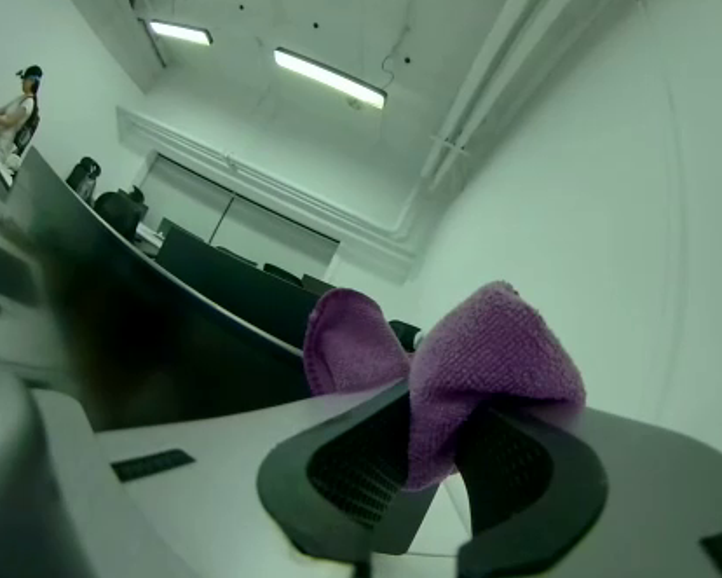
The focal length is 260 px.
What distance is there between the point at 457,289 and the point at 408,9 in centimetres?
235.2

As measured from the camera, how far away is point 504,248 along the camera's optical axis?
1133mm

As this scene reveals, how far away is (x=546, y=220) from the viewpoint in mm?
812

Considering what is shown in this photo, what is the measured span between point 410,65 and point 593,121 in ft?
7.112

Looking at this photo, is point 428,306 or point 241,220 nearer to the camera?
point 428,306

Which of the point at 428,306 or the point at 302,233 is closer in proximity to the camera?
the point at 428,306

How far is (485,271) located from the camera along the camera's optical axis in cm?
128.5

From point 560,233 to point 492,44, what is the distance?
4.194 feet

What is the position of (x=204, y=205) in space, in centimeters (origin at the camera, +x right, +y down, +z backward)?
(-245.5, -119.4, -388.1)

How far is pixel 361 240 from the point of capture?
3556mm

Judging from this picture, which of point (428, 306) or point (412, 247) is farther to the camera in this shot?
point (412, 247)

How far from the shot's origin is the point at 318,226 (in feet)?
12.162

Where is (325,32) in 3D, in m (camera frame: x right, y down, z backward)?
(-0.561, -2.597, -2.069)

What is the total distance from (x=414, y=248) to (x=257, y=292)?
3.066m

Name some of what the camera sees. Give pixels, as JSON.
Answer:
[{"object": "cloth", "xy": [480, 355]}]

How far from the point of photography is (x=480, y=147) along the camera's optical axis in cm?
233.9

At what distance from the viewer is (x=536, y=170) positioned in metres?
1.030

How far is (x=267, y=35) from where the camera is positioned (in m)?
2.364
